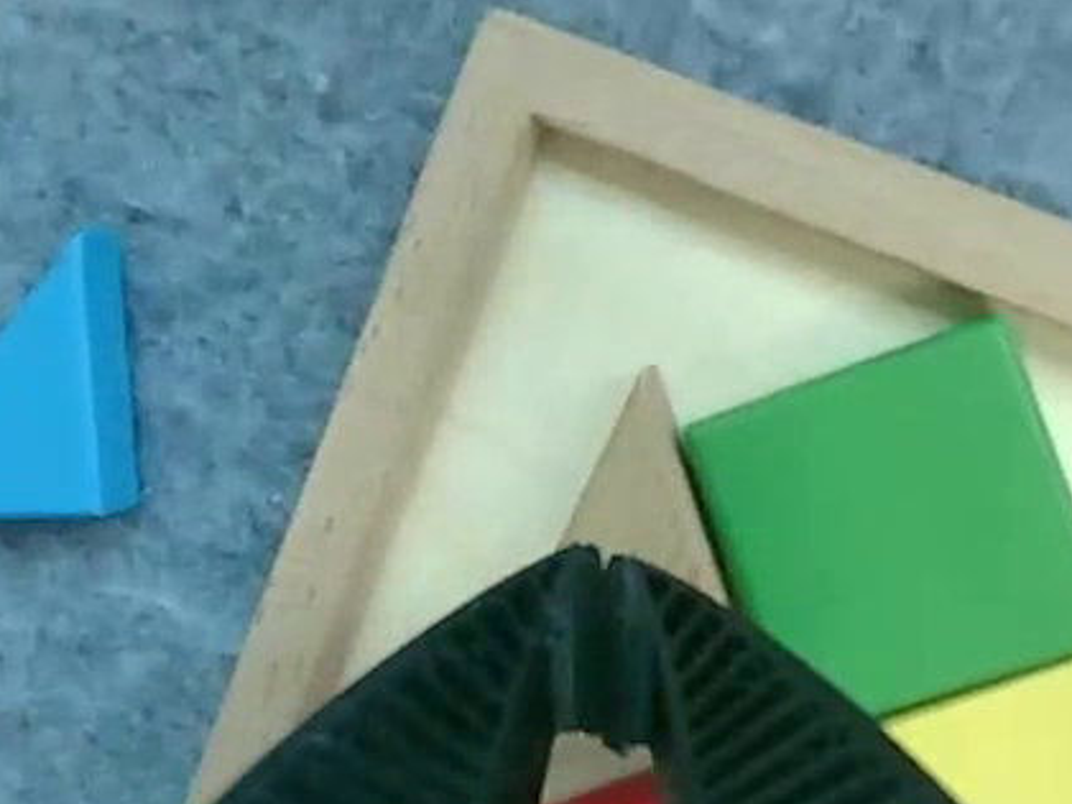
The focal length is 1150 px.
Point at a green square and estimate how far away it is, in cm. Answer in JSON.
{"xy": [886, 498], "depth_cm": 11.6}
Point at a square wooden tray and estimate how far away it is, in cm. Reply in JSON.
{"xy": [613, 218], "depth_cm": 12.8}
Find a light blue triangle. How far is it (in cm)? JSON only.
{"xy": [29, 440], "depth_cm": 13.4}
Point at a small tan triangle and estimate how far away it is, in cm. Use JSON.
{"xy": [636, 506], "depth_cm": 12.1}
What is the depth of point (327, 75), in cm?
13.5
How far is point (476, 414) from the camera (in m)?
0.13
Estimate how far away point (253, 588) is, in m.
0.14
